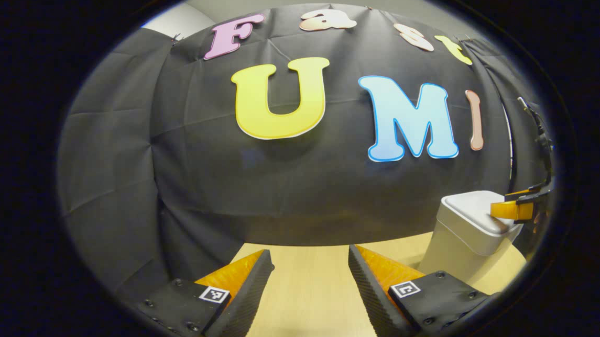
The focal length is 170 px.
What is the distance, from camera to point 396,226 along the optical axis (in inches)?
19.91

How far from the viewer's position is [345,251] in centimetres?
52.7

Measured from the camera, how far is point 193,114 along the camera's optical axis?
552 millimetres

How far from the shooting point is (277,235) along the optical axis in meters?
0.574

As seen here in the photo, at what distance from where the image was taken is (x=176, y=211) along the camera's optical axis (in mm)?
617

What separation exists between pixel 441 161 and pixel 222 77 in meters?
0.905

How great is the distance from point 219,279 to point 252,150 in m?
0.493

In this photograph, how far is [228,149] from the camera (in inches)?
21.42

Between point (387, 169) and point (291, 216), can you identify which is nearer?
point (387, 169)

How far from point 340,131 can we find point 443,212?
38.7cm

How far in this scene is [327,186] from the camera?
52.0cm

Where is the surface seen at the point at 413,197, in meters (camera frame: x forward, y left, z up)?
(0.476, -0.391, -0.107)

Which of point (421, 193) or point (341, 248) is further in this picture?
point (341, 248)

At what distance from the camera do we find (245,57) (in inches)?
19.95

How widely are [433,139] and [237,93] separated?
0.718 meters

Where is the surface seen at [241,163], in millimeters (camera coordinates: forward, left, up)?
(543, 199, 21)

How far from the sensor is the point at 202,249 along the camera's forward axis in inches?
24.92

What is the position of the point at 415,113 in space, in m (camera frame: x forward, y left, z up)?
(0.442, -0.390, 0.222)

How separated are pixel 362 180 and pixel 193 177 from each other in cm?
63.7

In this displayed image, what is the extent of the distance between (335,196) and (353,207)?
3.08 inches
